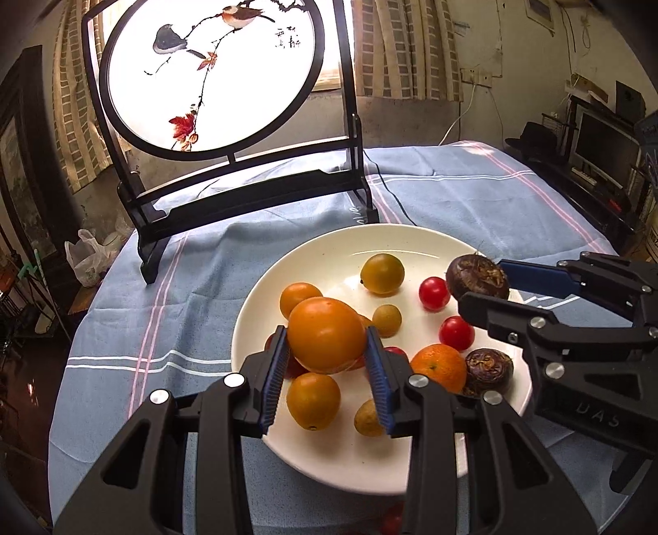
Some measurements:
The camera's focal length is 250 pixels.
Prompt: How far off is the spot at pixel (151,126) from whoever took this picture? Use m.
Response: 0.229 metres or so.

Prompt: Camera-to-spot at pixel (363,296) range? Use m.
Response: 0.243 metres from the camera.

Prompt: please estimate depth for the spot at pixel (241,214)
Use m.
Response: I'd say 0.352 metres.

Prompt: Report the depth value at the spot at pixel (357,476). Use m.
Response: I'd say 0.116 metres.

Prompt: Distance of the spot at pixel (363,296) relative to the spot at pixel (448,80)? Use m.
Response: They're about 0.911 metres apart.

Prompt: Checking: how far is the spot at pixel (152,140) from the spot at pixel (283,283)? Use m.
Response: The distance is about 0.260 metres.

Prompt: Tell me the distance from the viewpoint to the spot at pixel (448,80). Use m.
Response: Estimated at 0.636 metres.

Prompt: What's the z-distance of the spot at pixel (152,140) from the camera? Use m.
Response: About 0.241 metres.

